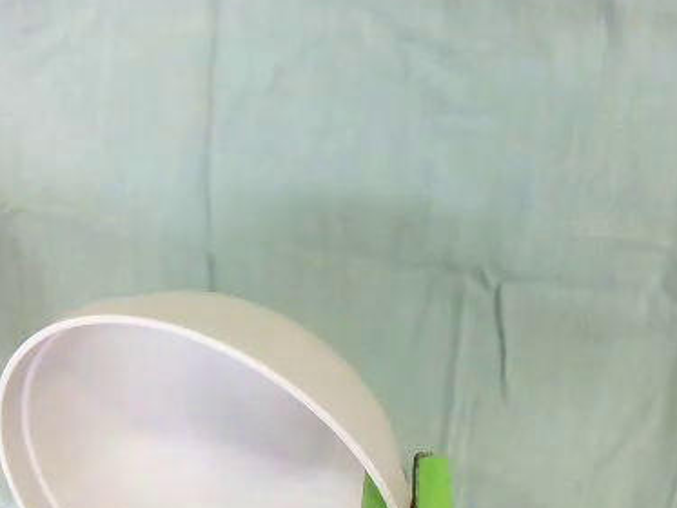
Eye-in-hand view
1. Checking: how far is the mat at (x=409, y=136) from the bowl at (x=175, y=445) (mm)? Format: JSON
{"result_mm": 122}
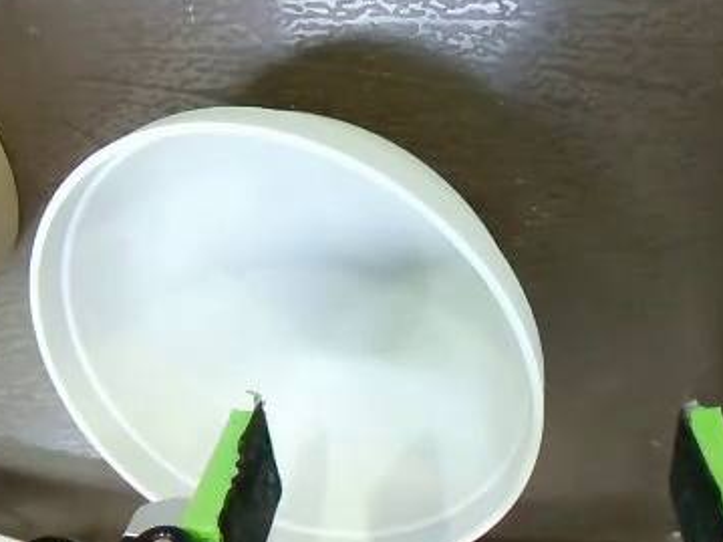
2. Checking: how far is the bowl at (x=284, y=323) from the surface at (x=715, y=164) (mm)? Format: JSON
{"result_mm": 113}
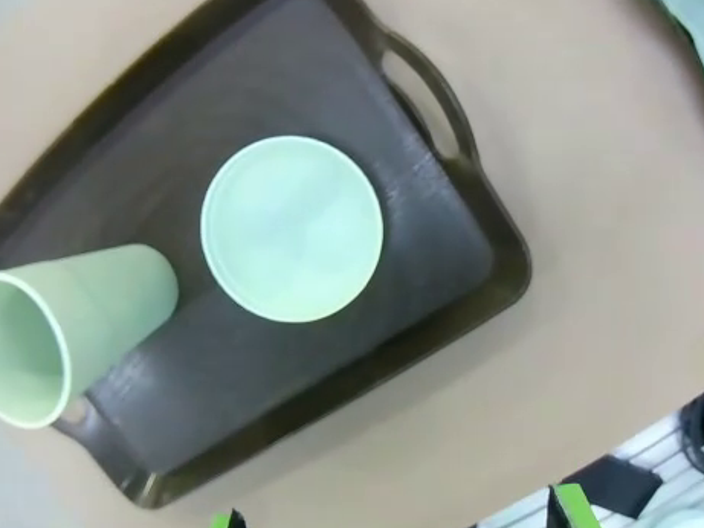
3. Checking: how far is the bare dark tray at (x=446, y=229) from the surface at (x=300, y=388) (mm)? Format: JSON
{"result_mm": 162}
